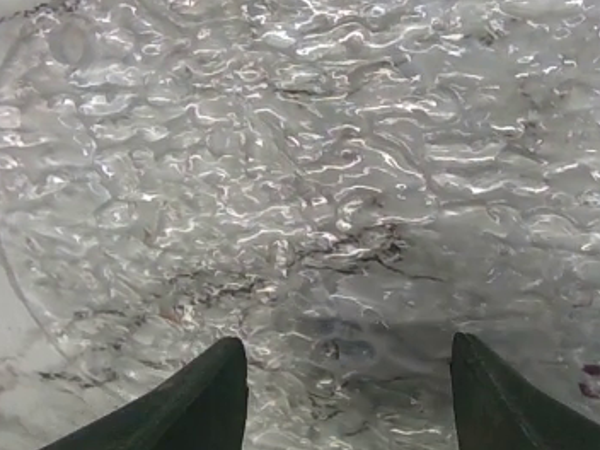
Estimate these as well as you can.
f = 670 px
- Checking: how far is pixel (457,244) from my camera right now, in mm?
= 144
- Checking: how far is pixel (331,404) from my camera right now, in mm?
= 168
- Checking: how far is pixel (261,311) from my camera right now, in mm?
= 169
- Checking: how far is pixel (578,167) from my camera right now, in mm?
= 129
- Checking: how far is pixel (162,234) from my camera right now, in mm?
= 176
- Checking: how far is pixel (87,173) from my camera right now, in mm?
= 181
